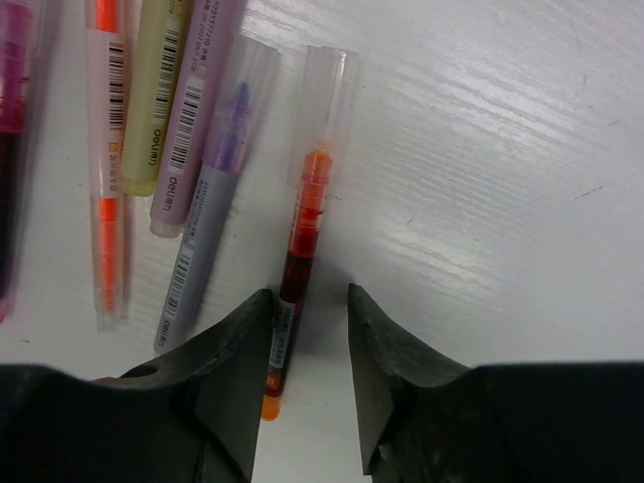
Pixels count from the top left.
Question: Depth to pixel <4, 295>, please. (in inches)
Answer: 5.6

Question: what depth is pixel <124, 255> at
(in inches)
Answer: 5.6

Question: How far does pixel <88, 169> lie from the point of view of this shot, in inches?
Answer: 5.1

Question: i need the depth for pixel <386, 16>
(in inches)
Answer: 4.5

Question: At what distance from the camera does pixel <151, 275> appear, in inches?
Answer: 5.7

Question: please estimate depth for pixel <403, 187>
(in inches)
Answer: 5.3

